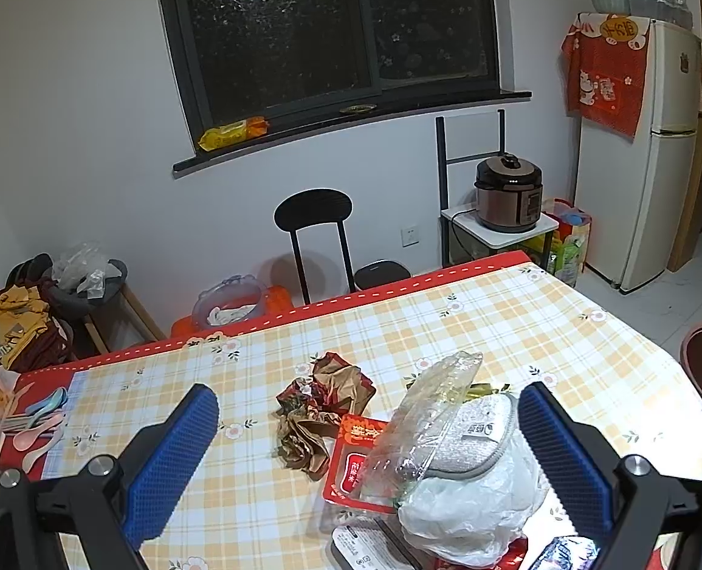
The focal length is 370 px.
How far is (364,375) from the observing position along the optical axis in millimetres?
542

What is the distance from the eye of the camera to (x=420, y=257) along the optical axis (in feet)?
5.910

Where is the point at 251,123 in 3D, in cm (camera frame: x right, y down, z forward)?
(-36.0, -57.5, 121.8)

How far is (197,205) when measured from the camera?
4.231ft

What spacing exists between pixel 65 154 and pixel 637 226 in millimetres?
2412

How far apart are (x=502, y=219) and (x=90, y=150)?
1578 millimetres

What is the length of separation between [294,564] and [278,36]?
1526mm

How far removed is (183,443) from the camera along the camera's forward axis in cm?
9.0

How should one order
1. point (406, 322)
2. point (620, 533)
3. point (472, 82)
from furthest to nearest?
point (472, 82) → point (406, 322) → point (620, 533)

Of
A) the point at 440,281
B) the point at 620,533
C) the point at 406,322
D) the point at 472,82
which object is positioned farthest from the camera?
the point at 472,82

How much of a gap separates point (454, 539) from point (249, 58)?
1488 mm

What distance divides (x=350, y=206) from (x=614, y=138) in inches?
51.18

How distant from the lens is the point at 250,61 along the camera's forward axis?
119.1cm

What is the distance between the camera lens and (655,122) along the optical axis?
3.502 feet

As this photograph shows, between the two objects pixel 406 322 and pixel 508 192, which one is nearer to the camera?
pixel 406 322

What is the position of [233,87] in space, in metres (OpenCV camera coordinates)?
(-0.448, -0.739, 1.220)

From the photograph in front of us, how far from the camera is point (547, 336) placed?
22.35 inches

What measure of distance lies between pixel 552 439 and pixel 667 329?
1927 mm

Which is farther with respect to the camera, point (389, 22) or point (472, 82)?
point (472, 82)

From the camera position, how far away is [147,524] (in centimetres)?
6.4

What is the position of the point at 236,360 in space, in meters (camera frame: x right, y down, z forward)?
(-0.209, 0.137, 0.652)

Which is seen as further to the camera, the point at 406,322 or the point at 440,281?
the point at 440,281

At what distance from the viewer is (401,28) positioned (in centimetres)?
131.2
